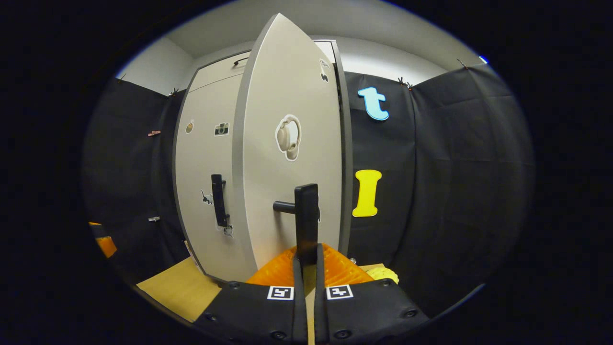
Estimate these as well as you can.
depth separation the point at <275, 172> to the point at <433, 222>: 41.2 cm.
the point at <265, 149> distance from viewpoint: 11.7 cm.
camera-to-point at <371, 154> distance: 64.3 cm.
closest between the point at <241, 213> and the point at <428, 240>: The point at <241, 213>.
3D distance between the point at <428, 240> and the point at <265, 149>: 87.7 cm.
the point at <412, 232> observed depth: 63.3 cm.
